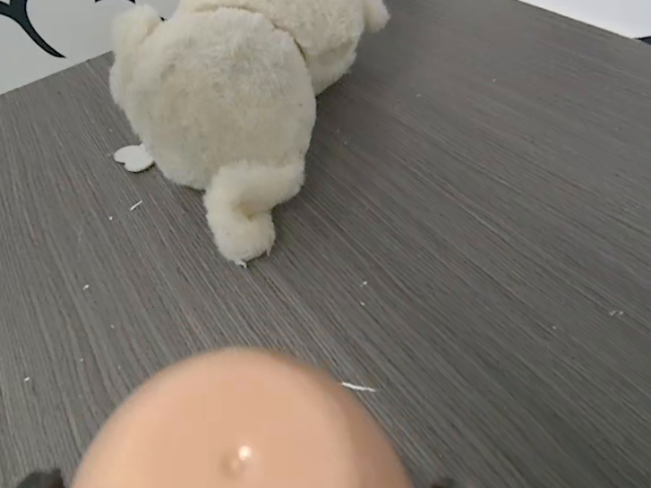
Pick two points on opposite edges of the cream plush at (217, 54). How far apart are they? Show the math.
True size: about 12.5 cm
Edge pixels: (128, 9), (314, 104)
Size in pixels = sqrt((314 - 128)^2 + (104 - 9)^2) = 209 px
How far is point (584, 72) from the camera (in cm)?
42.4
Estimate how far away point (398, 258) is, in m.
0.318
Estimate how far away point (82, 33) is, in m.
0.653
